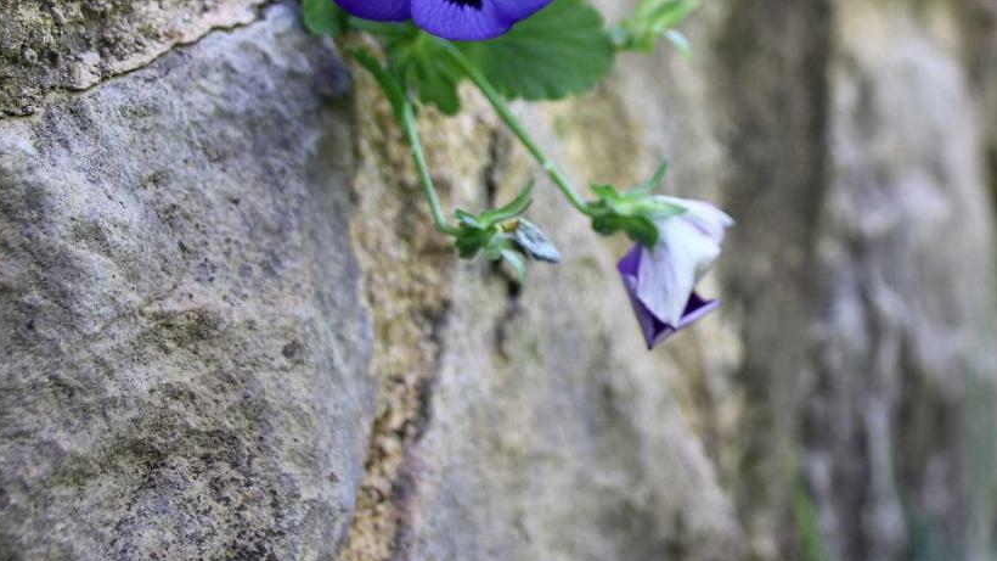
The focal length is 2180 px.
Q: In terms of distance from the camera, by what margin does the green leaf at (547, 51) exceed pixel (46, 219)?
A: Roughly 0.083 m
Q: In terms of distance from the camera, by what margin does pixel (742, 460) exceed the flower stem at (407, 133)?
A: Roughly 0.170 m
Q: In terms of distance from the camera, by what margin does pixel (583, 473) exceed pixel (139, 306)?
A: Roughly 0.120 m
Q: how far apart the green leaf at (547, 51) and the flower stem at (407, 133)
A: Roughly 0.041 m
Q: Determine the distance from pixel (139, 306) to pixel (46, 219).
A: Roughly 0.026 m
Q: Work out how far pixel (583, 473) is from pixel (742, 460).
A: Roughly 0.108 m
